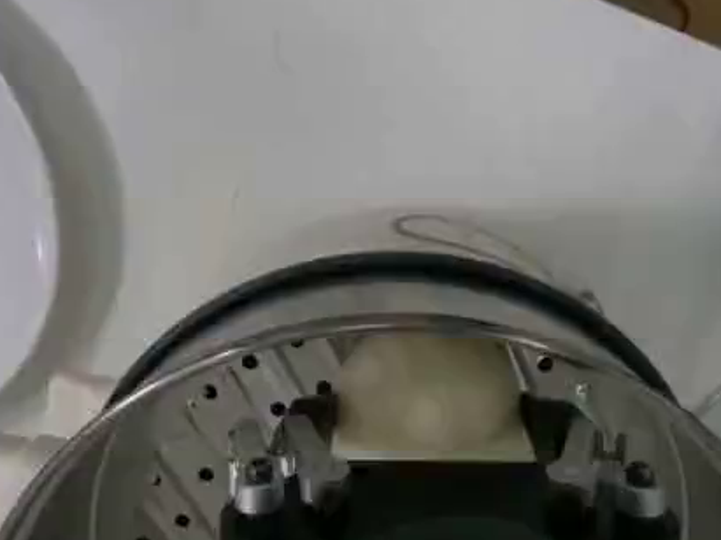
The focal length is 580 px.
Euclidean the perforated floor seen at 195,456–the spot at pixel 114,479:
1.4 inches
Euclidean the spot at pixel 616,67–the spot at pixel 464,332:
11.2 inches
Euclidean the spot at pixel 521,491–the spot at pixel 578,332:
3.2 inches
Euclidean the spot at pixel 442,479–the spot at pixel 621,151:
12.6 inches
